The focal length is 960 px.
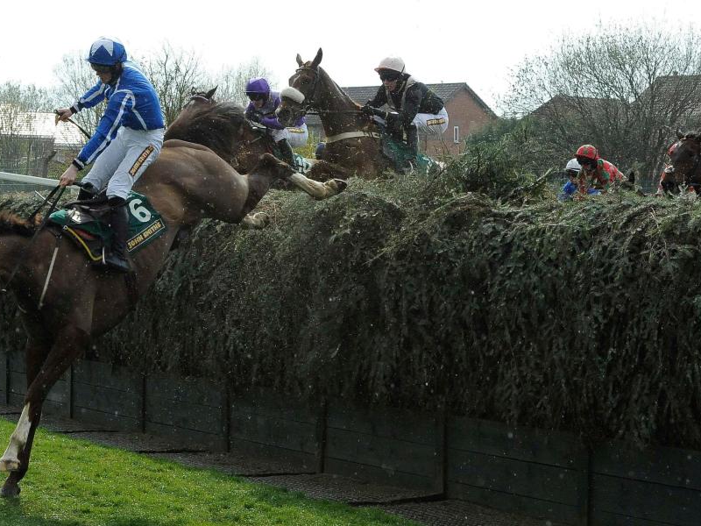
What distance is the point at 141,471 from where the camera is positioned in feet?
24.4

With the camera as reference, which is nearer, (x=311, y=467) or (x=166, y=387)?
(x=311, y=467)

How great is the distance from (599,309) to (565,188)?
472 centimetres

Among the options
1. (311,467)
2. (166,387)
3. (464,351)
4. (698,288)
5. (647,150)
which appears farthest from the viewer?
(647,150)

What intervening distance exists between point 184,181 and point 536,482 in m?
3.75

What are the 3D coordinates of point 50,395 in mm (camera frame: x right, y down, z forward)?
(-3282, 1452, 10552)

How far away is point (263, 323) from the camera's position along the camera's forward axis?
787 centimetres

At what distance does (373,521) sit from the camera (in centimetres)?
619

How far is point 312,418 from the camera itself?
7862mm

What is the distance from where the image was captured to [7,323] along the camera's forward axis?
36.1ft

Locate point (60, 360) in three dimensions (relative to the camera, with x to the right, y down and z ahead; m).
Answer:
(-2.03, 0.68, 6.73)

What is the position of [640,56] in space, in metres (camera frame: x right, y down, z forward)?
(9.64, -6.87, 32.00)

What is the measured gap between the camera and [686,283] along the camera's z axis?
17.9 feet

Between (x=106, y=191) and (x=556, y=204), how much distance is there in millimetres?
3307

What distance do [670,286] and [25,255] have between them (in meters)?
4.29

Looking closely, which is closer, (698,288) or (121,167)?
(698,288)

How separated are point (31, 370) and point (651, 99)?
2791 centimetres

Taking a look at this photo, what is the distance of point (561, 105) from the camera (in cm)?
3302

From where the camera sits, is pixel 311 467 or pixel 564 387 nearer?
pixel 564 387

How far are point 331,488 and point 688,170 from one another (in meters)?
4.64

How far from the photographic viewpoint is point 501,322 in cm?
627

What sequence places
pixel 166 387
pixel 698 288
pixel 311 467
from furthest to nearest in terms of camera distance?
pixel 166 387
pixel 311 467
pixel 698 288

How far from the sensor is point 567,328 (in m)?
5.93
